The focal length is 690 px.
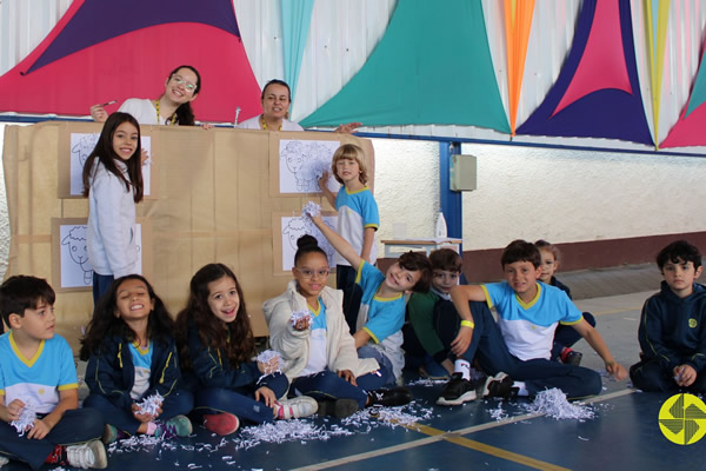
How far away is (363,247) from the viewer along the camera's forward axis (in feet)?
16.2

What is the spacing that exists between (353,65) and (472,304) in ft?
15.4

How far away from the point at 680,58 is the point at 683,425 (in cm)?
966

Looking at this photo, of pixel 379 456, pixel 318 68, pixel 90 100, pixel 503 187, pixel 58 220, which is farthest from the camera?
pixel 503 187

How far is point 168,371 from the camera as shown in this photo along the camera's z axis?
3.40m

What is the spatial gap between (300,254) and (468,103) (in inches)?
216

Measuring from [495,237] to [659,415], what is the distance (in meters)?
6.41

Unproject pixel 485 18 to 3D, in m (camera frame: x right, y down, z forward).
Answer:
(1.72, -2.82, 9.00)

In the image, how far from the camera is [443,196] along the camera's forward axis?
30.0 ft

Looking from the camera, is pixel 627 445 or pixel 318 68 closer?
pixel 627 445

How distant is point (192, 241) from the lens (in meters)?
4.84

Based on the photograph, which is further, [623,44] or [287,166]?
[623,44]

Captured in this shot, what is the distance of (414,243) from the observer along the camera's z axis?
6973mm

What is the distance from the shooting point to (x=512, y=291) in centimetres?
420

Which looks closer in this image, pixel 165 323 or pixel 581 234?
pixel 165 323

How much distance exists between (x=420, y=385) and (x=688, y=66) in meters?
9.59

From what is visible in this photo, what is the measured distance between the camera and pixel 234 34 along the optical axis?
713cm

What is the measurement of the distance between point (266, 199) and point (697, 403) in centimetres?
307

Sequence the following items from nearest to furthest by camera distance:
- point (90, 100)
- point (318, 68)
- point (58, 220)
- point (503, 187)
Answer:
point (58, 220), point (90, 100), point (318, 68), point (503, 187)

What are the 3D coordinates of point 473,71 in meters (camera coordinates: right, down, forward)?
(1.54, -2.09, 8.83)

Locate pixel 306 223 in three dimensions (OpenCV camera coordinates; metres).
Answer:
(-0.34, -0.09, 5.11)

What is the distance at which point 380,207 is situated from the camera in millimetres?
8750

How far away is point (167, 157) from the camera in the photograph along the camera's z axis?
4.77 m
